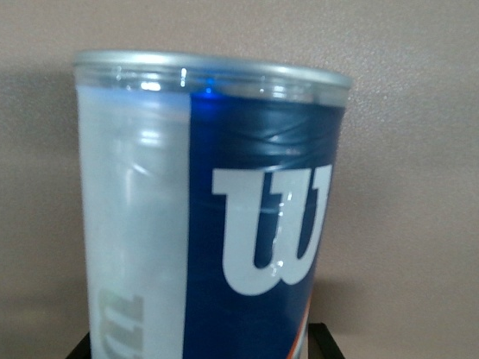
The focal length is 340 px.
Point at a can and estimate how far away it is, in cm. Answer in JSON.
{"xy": [212, 241], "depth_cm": 8.9}
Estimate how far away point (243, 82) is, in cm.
8.1
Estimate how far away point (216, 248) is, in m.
0.090
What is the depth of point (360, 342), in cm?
15.6
